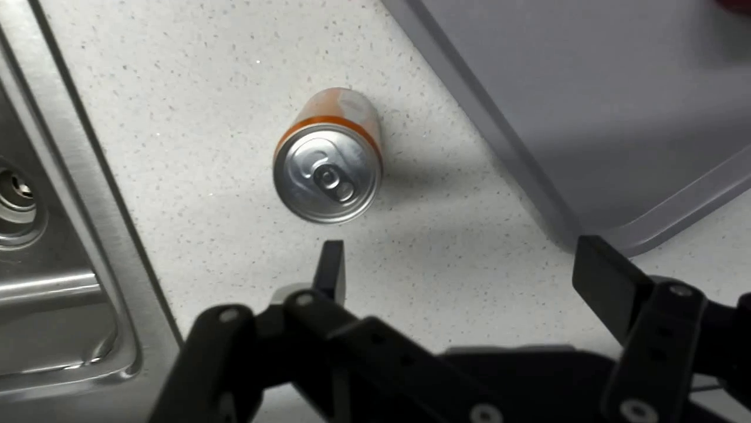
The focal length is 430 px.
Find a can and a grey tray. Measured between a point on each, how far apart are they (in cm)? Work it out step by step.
Can: pixel (327, 153), depth ~ 20.8 cm
Grey tray: pixel (598, 86), depth ~ 29.8 cm
Difference across the image ~ 18.7 cm
Depth difference = 29.8 - 20.8 = 9.0 cm
Distance = sqrt(difference across the image**2 + depth difference**2) = sqrt(18.7**2 + 9.0**2) = 20.8 cm
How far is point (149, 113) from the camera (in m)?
0.299
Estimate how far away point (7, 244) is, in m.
0.487
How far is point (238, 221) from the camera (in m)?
0.335
